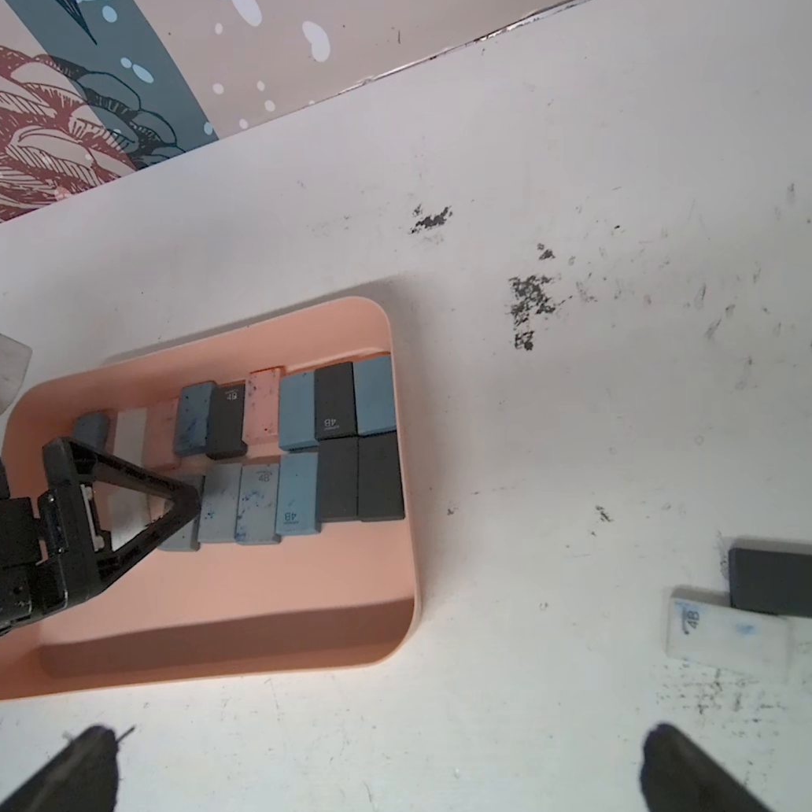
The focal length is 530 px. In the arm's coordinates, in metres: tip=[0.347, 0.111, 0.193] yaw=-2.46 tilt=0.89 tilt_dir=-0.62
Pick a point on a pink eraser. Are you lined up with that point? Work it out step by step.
Pink eraser: at (260, 409)
Spot straight below the gripper: (501, 711)
Error right in the picture ≈ -0.134 m
Error up in the picture ≈ 0.160 m
Picture right, in the arm's axes = (cos(yaw), sin(yaw)) = (cos(-2.46), sin(-2.46)) = (-0.777, -0.630)
Picture up, in the arm's axes = (-sin(yaw), cos(yaw)) = (0.630, -0.777)
Move = error right × picture right + error up × picture up = -0.134 × (-0.777, -0.630) + 0.160 × (0.630, -0.777) = (0.205, -0.040) m
Target = tip + move = (0.347, 0.111) + (0.205, -0.040) = (0.552, 0.071) m
Distance to move = √(0.205² + (-0.040)²) = 0.209 m
Lined up (within 0.02 m)? 0.209 ≥ 0.02, so no
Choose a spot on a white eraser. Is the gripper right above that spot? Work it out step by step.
White eraser: at (717, 636)
Spot straight below the gripper: (501, 711)
Error right in the picture ≈ 0.096 m
Error up in the picture ≈ 0.031 m
Picture right, in the arm's axes = (cos(yaw), sin(yaw)) = (cos(-2.46), sin(-2.46)) = (-0.777, -0.630)
Picture up, in the arm's axes = (-sin(yaw), cos(yaw)) = (0.630, -0.777)
Move = error right × picture right + error up × picture up = 0.096 × (-0.777, -0.630) + 0.031 × (0.630, -0.777) = (-0.055, -0.085) m
Target = tip + move = (0.347, 0.111) + (-0.055, -0.085) = (0.292, 0.026) m
Distance to move = √((-0.055)² + (-0.085)²) = 0.101 m
Lined up (within 0.02 m)? 0.101 ≥ 0.02, so no
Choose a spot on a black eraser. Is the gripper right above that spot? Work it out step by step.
Black eraser: at (780, 583)
Spot straight below the gripper: (501, 711)
Error right in the picture ≈ 0.124 m
Error up in the picture ≈ 0.050 m
Picture right, in the arm's axes = (cos(yaw), sin(yaw)) = (cos(-2.46), sin(-2.46)) = (-0.777, -0.630)
Picture up, in the arm's axes = (-sin(yaw), cos(yaw)) = (0.630, -0.777)
Move = error right × picture right + error up × picture up = 0.124 × (-0.777, -0.630) + 0.050 × (0.630, -0.777) = (-0.065, -0.117) m
Target = tip + move = (0.347, 0.111) + (-0.065, -0.117) = (0.282, -0.006) m
Distance to move = √((-0.065)² + (-0.117)²) = 0.134 m
Lined up (within 0.02 m)? 0.134 ≥ 0.02, so no
